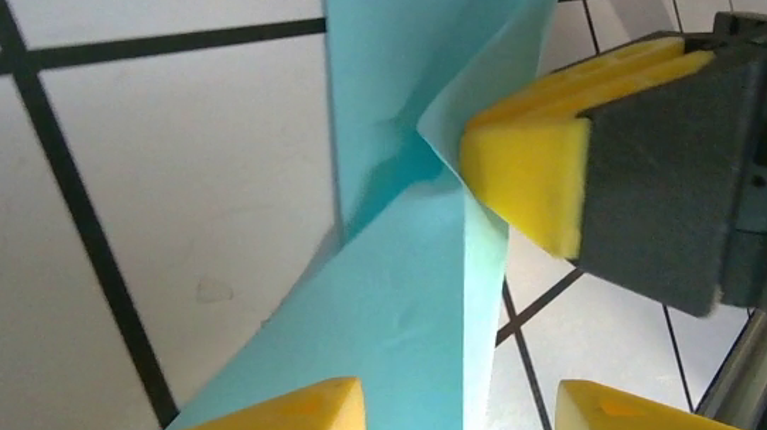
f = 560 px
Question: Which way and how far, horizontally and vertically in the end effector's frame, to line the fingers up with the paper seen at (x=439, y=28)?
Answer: Go 0.005 m to the left and 0.044 m up.

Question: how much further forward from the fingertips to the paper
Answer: Close to 0.107 m.

